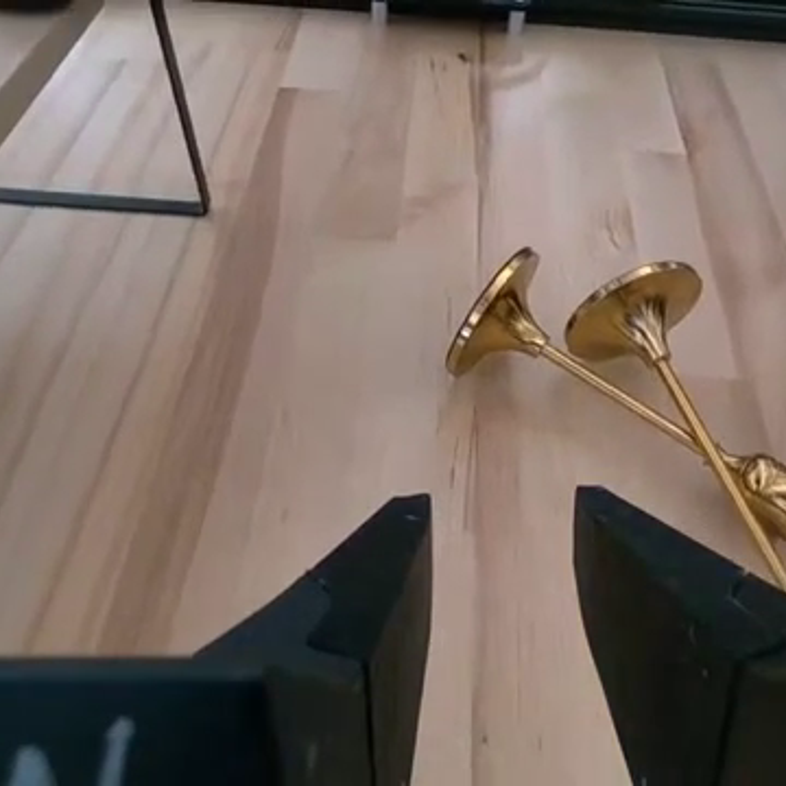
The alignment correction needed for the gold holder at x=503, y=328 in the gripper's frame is 1.5 centimetres to the right and 2.1 centimetres down.
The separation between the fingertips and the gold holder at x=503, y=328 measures 20.5 centimetres.
